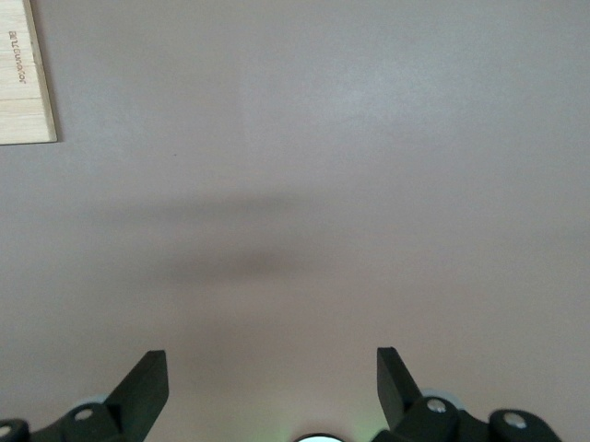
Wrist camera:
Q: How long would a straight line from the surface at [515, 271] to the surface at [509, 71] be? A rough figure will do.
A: 30 centimetres
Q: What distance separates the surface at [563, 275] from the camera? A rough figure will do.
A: 56 centimetres
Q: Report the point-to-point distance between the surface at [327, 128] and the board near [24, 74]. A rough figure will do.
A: 45 centimetres
